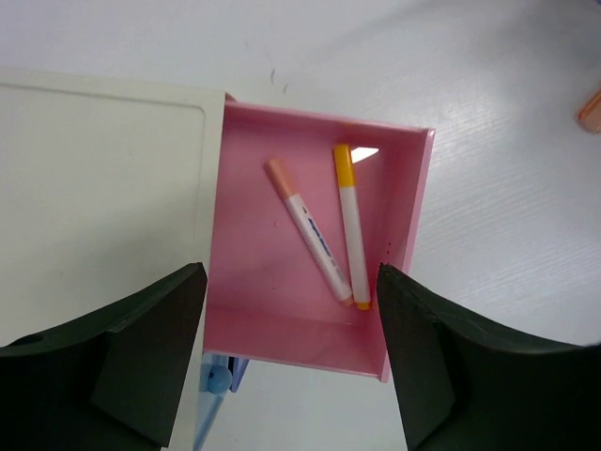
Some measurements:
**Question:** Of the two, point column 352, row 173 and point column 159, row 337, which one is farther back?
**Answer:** Point column 352, row 173.

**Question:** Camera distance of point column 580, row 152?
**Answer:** About 33.4 cm.

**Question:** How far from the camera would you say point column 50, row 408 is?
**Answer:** About 6.1 cm.

